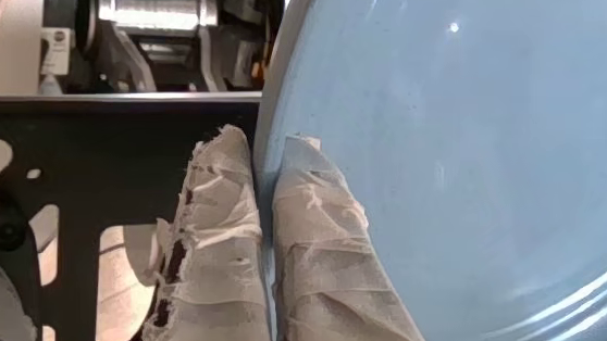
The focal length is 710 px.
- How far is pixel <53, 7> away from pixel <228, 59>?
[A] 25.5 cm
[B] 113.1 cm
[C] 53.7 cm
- A
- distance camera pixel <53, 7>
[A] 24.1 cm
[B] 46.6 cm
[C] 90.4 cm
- C
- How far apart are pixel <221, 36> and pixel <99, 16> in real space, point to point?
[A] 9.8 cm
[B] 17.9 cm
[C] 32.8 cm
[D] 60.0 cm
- B
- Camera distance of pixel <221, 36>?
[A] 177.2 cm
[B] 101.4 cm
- B
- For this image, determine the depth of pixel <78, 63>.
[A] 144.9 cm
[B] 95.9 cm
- B
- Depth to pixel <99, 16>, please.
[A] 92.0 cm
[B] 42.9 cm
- A
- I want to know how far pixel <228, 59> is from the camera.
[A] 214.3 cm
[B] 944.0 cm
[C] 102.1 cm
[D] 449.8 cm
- C
